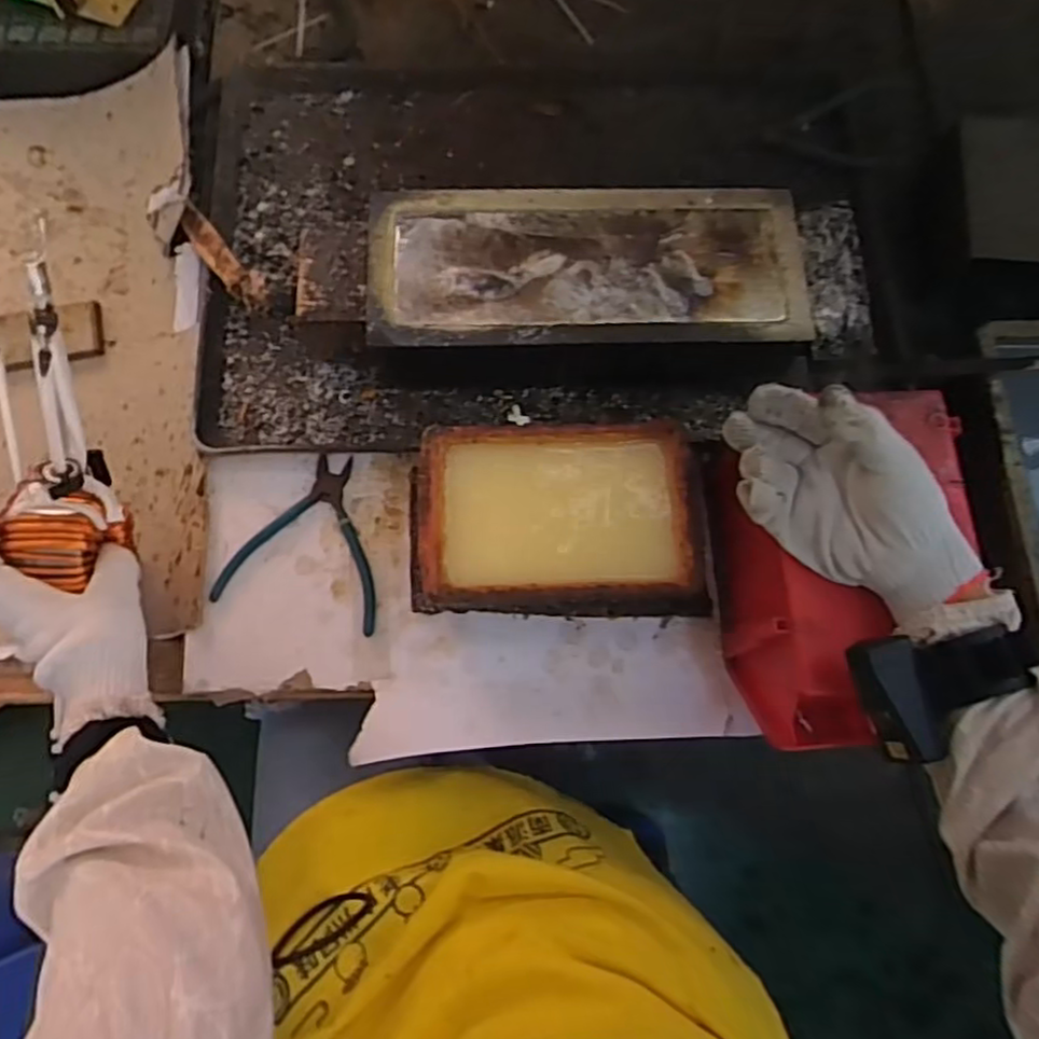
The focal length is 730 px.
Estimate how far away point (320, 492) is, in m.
0.58
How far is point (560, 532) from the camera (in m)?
0.53
